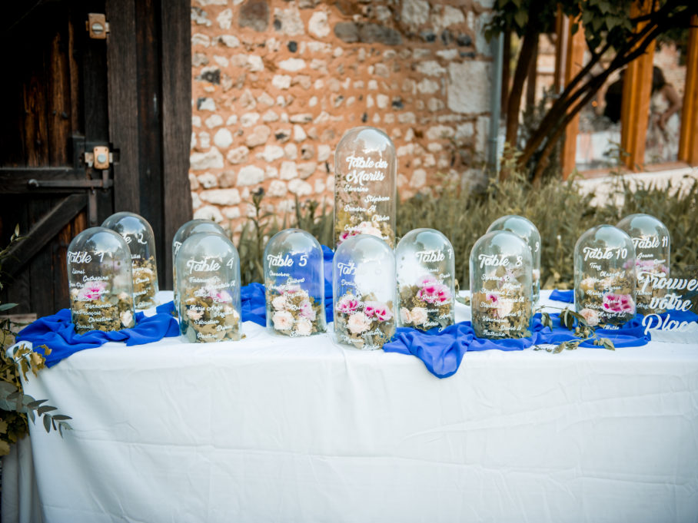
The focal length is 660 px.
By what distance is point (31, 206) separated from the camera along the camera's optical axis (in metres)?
3.58

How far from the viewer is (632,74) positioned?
701 centimetres

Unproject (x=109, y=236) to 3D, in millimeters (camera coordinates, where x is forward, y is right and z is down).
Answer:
(2185, -785, -81)

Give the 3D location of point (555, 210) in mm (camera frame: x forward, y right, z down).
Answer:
(4549, 1430, -351)

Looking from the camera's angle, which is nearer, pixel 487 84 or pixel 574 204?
pixel 574 204

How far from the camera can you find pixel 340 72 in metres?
5.01

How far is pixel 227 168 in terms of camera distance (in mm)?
4628

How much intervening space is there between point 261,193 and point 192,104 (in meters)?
0.80

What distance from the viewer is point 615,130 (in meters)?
8.42

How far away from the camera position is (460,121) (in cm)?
566

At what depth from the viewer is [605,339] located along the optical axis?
2.05 meters

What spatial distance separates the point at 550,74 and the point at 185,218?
42.5ft

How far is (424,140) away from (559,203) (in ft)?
4.36

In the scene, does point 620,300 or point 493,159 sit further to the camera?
point 493,159

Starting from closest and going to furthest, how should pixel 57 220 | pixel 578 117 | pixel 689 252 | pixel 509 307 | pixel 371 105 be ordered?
pixel 509 307
pixel 57 220
pixel 689 252
pixel 371 105
pixel 578 117

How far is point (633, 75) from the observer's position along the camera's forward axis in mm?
7012

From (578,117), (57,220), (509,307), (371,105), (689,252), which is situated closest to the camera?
(509,307)

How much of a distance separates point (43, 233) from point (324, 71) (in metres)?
2.36

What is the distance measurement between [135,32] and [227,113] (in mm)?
974

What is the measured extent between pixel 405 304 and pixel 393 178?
2.06ft

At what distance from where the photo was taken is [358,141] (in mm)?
2527

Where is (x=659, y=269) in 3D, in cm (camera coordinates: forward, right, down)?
(236, 112, 3)

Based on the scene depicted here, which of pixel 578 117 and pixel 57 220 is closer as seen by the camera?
pixel 57 220
